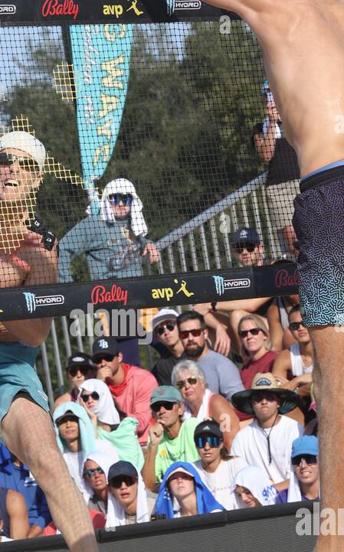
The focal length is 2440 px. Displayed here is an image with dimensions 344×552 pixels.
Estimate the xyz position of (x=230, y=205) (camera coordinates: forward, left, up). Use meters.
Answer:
(13.56, -0.32, 0.39)

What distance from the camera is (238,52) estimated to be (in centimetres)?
1345

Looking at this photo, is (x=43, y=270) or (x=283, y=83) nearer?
(x=283, y=83)

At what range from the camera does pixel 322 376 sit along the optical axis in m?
10.1

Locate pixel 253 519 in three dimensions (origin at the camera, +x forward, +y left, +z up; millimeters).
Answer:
(15326, -516, -1531)

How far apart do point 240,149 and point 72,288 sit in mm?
1560

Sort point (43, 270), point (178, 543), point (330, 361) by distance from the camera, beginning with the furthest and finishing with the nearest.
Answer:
point (178, 543) > point (43, 270) > point (330, 361)

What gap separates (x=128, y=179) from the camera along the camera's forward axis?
12.9 metres

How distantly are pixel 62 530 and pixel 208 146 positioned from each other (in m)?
2.65

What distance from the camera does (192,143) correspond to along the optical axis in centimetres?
1316

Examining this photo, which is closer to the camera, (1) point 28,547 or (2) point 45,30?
(2) point 45,30

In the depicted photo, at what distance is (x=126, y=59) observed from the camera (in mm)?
12912

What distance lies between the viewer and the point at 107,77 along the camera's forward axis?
1300cm

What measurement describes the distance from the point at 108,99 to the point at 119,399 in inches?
243

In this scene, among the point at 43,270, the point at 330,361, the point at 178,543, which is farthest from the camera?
the point at 178,543

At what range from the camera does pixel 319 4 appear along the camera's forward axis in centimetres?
1045

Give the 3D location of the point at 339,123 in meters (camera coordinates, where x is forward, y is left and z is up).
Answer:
(10.07, -0.69, 0.62)

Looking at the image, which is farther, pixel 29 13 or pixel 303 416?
pixel 303 416

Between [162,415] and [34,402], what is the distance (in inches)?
221

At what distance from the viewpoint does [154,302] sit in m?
12.3

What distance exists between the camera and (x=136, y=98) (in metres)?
14.4

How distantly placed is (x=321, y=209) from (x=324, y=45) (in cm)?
69

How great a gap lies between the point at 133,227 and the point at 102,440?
5362 mm
